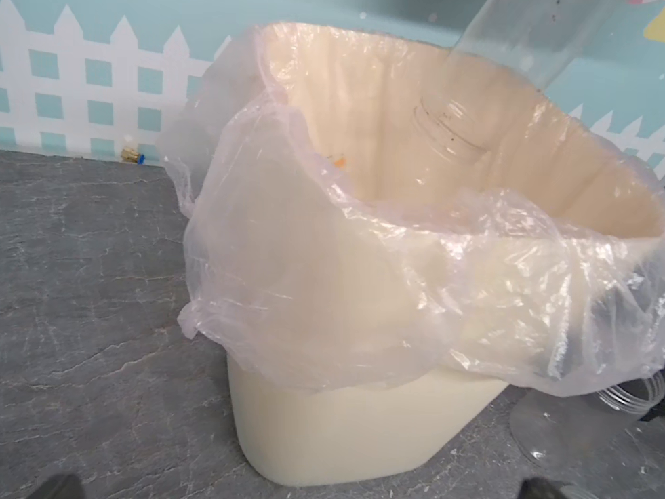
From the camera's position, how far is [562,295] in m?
0.195

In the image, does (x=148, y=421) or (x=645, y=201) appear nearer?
(x=645, y=201)

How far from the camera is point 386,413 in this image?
0.907ft

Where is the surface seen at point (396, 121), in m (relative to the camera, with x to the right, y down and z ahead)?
(0.049, -0.095, 0.364)

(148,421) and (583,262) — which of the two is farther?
(148,421)

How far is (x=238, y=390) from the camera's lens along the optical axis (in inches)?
12.54

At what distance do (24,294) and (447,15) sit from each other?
0.569 metres

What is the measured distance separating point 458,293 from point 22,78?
572 millimetres

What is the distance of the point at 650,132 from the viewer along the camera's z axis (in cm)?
80.6

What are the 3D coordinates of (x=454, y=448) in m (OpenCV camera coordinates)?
(0.109, 0.169, 0.425)

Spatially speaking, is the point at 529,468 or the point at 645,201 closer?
the point at 645,201

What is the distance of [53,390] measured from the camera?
0.349 m

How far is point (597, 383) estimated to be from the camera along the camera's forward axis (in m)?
0.219

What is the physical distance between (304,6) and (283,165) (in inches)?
17.08

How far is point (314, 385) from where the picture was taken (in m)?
0.216

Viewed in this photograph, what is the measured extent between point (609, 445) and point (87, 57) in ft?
2.281

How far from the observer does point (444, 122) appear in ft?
1.208
